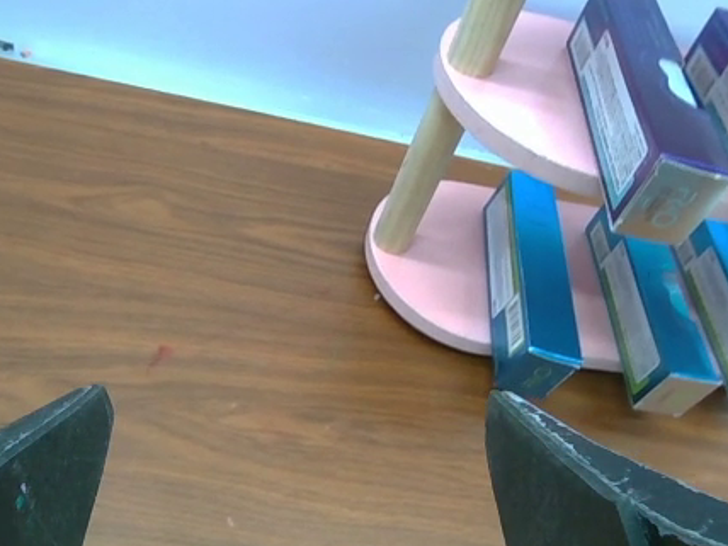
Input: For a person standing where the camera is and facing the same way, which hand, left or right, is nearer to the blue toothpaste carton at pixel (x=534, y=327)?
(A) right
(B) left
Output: A
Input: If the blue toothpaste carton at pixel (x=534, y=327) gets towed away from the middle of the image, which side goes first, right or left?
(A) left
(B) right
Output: B
